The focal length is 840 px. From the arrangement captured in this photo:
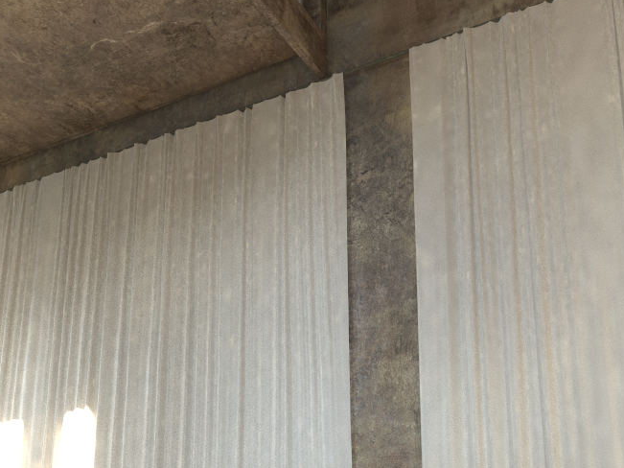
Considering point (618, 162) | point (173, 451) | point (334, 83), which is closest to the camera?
point (618, 162)

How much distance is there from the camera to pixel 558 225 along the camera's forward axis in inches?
387

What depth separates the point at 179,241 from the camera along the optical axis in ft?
41.3

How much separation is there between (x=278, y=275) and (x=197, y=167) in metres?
2.54

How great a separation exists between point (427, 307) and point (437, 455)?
5.96 feet

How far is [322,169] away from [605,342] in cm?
457

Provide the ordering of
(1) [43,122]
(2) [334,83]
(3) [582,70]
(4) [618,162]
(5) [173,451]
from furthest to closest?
1. (1) [43,122]
2. (2) [334,83]
3. (5) [173,451]
4. (3) [582,70]
5. (4) [618,162]

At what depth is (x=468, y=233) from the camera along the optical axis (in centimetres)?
1028

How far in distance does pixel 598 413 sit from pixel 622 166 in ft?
9.26

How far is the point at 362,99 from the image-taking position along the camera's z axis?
479 inches

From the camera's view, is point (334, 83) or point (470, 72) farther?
point (334, 83)

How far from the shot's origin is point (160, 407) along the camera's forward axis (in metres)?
11.5

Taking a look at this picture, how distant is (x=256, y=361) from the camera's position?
36.5 feet

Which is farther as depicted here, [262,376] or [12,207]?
[12,207]

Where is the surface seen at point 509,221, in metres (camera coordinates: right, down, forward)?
(2.31, -0.14, 10.09)

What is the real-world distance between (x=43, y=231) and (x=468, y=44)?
741cm

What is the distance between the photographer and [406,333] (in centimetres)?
1038

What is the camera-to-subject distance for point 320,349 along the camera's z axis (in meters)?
10.7

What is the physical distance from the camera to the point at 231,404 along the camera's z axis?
11066 millimetres

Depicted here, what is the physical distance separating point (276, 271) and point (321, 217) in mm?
944

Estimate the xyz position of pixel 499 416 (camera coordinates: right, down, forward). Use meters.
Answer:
(2.10, 2.02, 9.22)

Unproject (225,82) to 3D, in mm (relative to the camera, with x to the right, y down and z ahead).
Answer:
(-1333, -2275, 13630)

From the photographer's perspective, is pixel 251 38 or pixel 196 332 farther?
pixel 251 38
